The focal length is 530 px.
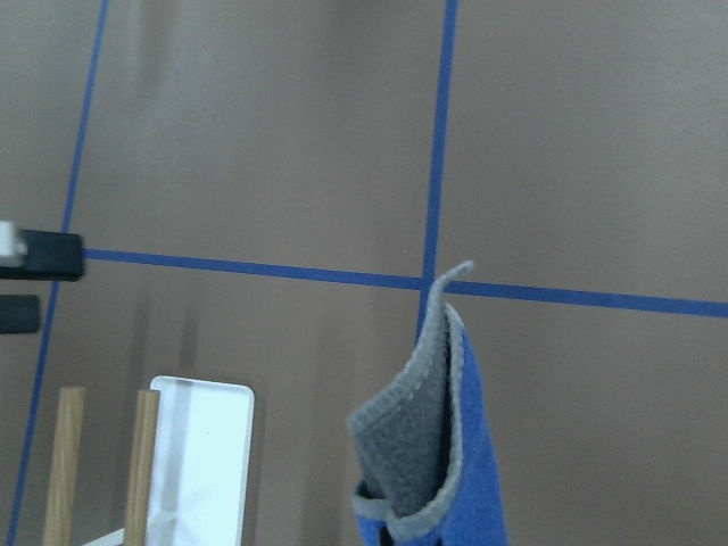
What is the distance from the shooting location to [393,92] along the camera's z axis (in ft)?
1.498

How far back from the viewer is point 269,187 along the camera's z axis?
48.6 cm

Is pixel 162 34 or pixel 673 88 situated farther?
pixel 162 34

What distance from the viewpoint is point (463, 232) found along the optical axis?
0.419 meters

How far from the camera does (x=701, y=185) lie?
1.203 ft

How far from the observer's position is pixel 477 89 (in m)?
0.432

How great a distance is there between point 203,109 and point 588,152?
36.1cm

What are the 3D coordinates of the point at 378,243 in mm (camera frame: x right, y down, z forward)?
(11, -23, 442)

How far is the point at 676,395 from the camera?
1.161ft

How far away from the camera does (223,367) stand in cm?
47.6

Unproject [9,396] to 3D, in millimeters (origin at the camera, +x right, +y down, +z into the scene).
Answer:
(-380, 134, 559)

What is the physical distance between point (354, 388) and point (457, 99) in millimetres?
254

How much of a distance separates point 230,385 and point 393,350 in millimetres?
154

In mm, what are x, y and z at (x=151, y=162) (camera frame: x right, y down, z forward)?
(-218, -112, 537)

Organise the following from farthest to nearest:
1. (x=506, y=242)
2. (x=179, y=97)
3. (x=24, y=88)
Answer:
(x=24, y=88) → (x=179, y=97) → (x=506, y=242)

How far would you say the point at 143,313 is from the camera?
20.26 inches

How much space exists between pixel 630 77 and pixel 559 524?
32.9 centimetres

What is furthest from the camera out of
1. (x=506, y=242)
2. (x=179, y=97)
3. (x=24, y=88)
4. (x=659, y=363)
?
(x=24, y=88)

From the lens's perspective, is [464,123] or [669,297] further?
[464,123]

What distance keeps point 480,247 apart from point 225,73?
0.309 meters

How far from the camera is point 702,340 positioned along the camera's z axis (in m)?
0.353

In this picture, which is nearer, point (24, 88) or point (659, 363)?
point (659, 363)

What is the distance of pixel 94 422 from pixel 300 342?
9.29 inches
